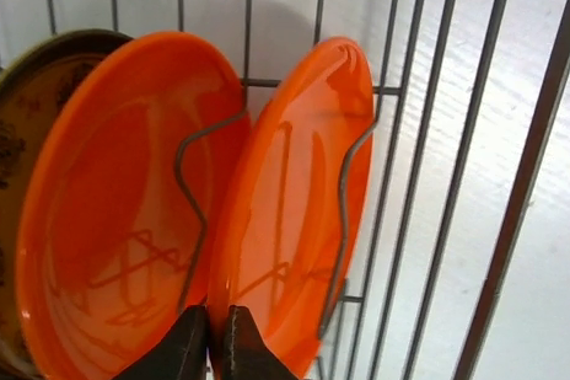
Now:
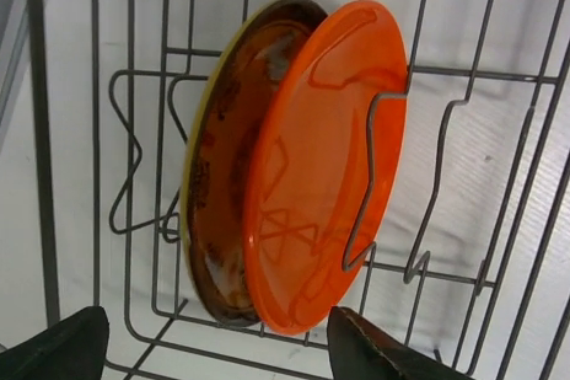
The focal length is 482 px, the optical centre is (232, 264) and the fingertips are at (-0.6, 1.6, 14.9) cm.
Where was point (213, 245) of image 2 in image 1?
[2, 316]
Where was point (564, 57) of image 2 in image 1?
[404, 65]
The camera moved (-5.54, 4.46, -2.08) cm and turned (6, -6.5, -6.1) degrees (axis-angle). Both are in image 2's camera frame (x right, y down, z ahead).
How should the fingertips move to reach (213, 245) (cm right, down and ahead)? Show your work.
Same point in image 1: (2, 316)
Lens distortion: small
Corrected for the turn = (2, 316) rotated by (-6, 6.5, 6.1) degrees = (57, 343)
Disparity in x = 57 - 213 = -156 px
Pixels from centre = 57 - 232 = -175 px
Depth = (focal length · move right - pixels from centre · move ahead) / disparity = (482 · (-5.54) - (-175) · (-2.08)) / (-156) = (-2670.28 - 364) / (-156) = -3034.28 / (-156) = 19.5 cm
Right of the camera = (x - centre x) · depth / focal length = (213 - 232) · 19.5 / 482 = -0.8 cm
Down from the camera = (y - centre y) · depth / focal length = (245 - 264) · 19.5 / 482 = -0.8 cm
From the fingertips = (right, down, depth) - fingertips = (-0.8, -0.8, 19.5) - (-0.6, 1.6, 14.9) = (-0.2, -2.4, 4.6) cm
If I closed now, would that point be between the fingertips? no
